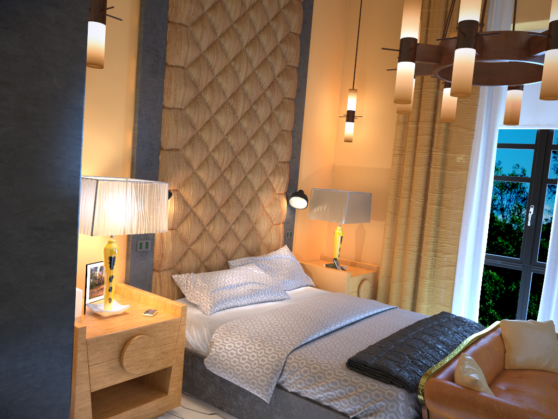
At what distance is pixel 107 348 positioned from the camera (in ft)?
8.31

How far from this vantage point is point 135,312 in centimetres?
294

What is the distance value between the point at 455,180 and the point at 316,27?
6.63 ft

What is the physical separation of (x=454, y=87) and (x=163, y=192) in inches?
65.8

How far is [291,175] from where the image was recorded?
4.68 metres

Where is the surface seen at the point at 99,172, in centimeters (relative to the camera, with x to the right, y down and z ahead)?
(-117, -30, 314)

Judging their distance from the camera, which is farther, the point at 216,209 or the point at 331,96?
the point at 331,96

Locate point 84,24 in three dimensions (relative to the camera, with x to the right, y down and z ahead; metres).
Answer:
(-0.67, -0.67, 1.66)

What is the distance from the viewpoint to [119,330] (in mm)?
2597

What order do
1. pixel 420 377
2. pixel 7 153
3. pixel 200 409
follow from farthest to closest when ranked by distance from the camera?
pixel 200 409 → pixel 420 377 → pixel 7 153

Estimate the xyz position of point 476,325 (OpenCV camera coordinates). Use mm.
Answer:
(1406, 756, 3439)

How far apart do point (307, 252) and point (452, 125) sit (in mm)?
1906

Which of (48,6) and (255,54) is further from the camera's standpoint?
(255,54)

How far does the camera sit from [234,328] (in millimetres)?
3061

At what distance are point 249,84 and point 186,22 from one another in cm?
76

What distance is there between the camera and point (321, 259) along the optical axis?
17.6 feet

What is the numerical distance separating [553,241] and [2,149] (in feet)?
13.1

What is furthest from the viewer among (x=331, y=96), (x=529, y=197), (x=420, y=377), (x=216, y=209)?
(x=331, y=96)

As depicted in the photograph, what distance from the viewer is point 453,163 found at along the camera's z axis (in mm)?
4380

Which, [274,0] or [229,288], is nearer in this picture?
[229,288]

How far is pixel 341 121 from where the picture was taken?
526cm

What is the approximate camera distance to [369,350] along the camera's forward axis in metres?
2.71

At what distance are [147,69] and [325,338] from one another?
213 cm
